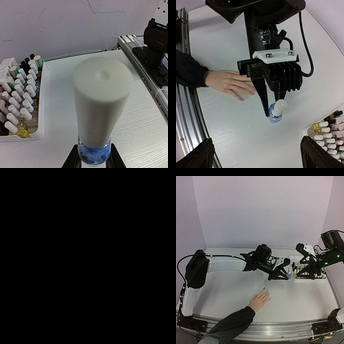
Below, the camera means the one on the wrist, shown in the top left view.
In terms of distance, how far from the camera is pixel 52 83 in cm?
39.5

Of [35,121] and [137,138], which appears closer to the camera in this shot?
[137,138]

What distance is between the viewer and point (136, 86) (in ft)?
1.160

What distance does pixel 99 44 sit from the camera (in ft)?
1.684

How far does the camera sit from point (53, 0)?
36.1 cm

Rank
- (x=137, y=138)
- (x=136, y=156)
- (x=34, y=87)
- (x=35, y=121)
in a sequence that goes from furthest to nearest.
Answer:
(x=34, y=87)
(x=35, y=121)
(x=137, y=138)
(x=136, y=156)

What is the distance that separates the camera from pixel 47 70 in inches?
17.21

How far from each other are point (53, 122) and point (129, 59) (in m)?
0.333

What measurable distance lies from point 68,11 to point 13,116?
369 mm

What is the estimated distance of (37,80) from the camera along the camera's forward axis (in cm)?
35.3

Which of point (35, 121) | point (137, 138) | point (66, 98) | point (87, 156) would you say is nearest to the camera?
point (87, 156)

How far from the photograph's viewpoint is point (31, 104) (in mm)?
295

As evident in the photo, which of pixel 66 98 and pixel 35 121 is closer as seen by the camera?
pixel 35 121

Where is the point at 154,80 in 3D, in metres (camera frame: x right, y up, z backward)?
(0.208, 0.010, -0.343)

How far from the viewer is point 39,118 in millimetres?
275

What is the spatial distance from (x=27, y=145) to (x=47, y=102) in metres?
0.132

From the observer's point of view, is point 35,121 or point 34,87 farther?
point 34,87

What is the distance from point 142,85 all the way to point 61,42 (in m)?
0.332

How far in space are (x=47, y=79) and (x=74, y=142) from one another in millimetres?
224

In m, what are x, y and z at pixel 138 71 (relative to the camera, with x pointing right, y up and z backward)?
(0.177, 0.041, -0.394)

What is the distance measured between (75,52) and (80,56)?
0.190ft

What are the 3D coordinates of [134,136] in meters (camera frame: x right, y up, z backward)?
(0.111, -0.118, -0.257)

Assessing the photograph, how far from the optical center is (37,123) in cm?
27.8
